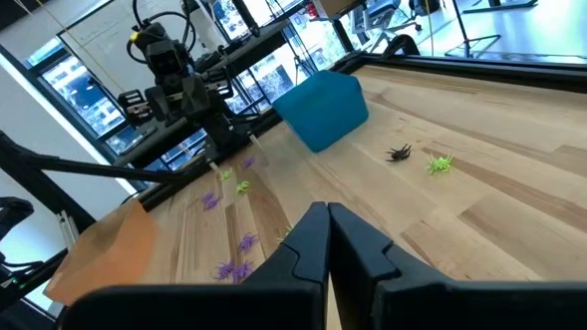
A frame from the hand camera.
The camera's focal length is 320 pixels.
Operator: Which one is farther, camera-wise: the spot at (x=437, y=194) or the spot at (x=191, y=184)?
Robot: The spot at (x=191, y=184) is further away.
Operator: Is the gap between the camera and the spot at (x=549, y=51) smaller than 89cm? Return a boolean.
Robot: False
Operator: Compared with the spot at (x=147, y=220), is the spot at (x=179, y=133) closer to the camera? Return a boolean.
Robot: False
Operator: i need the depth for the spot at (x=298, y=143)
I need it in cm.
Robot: Close to 59.1cm.
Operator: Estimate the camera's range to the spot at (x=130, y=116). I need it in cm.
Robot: Its depth is about 54.3cm.
